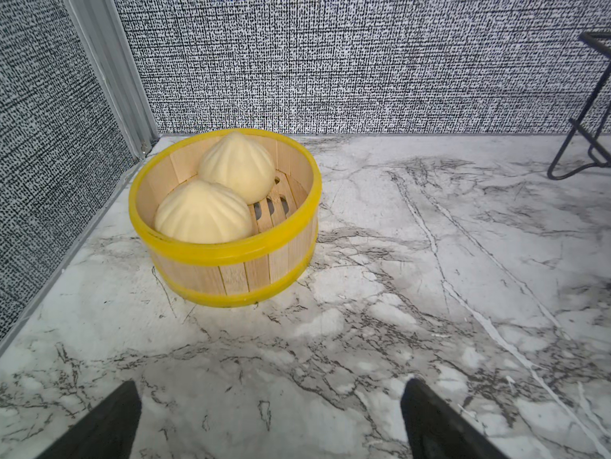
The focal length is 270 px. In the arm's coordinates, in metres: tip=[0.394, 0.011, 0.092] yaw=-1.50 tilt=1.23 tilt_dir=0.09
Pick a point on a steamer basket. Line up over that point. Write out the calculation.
Steamer basket: pixel (233, 280)
Where the gripper would land: (273, 447)
Error right in the image ≈ -0.026 m
Error up in the image ≈ 0.091 m
Image right, in the arm's axes = (cos(yaw), sin(yaw)) = (cos(-1.50), sin(-1.50)) = (0.071, -0.997)
Image up, in the arm's axes = (-sin(yaw), cos(yaw)) = (0.997, 0.071)
Move = error right × image right + error up × image up = -0.026 × (0.071, -0.997) + 0.091 × (0.997, 0.071) = (0.089, 0.032) m
New position = tip + move = (0.394, 0.011) + (0.089, 0.032) = (0.483, 0.043) m
Distance to move = √(0.089² + 0.032²) = 0.095 m
Already lined up (within 0.02 m)? 0.095 ≥ 0.02, so no
